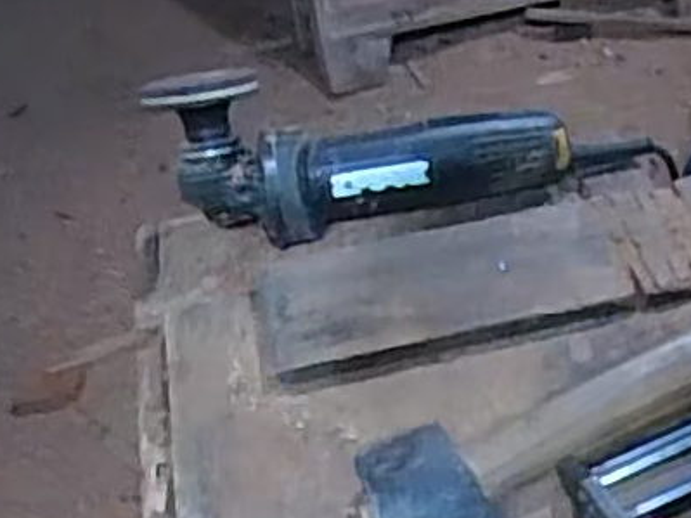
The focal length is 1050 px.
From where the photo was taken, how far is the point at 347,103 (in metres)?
2.378

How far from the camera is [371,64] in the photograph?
2.336m

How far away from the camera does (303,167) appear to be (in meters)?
0.705

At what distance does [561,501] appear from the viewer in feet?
1.772

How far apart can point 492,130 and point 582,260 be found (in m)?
0.126

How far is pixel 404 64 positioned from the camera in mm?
2390

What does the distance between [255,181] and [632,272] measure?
0.254 metres

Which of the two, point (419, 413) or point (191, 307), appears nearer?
point (419, 413)

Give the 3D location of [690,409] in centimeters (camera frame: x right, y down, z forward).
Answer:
(18.4, 8.1, 54.8)

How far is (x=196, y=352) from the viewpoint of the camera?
660 mm

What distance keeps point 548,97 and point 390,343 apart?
1.760 metres

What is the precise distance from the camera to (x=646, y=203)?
67.0 cm

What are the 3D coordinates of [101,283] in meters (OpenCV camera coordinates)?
(-0.469, 0.047, 2.080)

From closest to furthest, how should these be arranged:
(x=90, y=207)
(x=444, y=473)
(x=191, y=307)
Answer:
(x=444, y=473), (x=191, y=307), (x=90, y=207)

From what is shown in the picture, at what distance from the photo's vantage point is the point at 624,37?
7.803 ft

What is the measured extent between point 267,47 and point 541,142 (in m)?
2.272

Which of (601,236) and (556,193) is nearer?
(601,236)

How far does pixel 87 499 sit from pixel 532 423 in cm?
125.8

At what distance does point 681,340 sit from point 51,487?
53.33 inches

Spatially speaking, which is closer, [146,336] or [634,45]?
[146,336]

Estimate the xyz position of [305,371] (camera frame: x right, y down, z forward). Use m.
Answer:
(-0.023, 0.066, 0.615)

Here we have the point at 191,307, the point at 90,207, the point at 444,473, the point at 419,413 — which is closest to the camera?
the point at 444,473

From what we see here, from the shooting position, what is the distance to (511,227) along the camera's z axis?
0.665 m
